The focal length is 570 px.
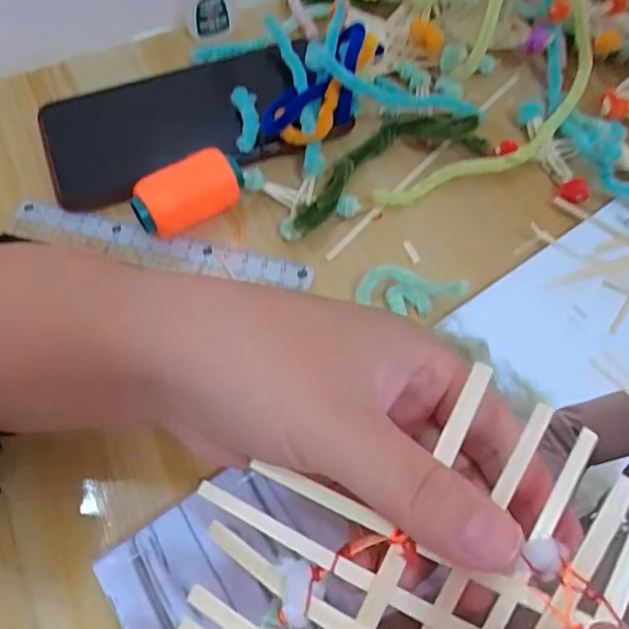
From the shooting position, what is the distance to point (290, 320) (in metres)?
0.17

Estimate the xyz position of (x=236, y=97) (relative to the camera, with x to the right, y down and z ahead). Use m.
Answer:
(-0.043, -0.119, 0.316)

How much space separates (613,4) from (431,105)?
5.67 inches

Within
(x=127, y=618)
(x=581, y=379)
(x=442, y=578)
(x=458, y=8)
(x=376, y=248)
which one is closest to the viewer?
(x=442, y=578)

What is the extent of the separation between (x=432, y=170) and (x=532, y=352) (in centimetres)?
11.5

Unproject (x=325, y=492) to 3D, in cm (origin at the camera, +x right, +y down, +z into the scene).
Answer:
(0.3, 5.1, 16.6)

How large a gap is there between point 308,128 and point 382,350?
16.9cm

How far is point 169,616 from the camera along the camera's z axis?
0.21 m

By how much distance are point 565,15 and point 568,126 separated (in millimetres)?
68

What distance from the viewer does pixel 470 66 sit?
1.067 ft

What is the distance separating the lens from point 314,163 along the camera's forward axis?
0.31 m

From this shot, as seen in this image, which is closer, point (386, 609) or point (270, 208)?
point (386, 609)

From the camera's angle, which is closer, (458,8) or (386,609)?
(386,609)

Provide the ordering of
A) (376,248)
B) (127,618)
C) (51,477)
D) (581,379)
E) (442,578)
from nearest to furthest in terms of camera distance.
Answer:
(442,578)
(127,618)
(51,477)
(581,379)
(376,248)

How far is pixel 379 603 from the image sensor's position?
15.7 centimetres

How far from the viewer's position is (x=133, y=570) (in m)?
0.21

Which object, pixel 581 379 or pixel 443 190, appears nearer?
pixel 581 379

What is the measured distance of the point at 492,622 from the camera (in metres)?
0.15

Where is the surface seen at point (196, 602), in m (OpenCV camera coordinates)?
(-0.035, 0.087, 0.173)

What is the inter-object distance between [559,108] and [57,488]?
0.32 m

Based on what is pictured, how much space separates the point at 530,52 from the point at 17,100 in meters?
0.31

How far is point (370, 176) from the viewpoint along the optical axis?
31.8cm

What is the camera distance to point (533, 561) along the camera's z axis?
0.502ft
